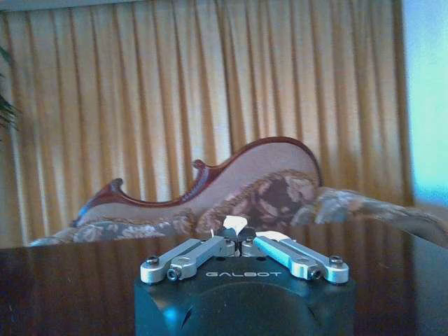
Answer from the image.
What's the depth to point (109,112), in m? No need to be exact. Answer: 2.35
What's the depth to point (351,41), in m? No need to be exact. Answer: 2.34
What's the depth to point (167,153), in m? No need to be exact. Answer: 2.36
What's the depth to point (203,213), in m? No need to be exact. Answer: 1.72
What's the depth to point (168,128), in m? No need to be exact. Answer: 2.35
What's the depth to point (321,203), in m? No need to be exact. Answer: 1.45
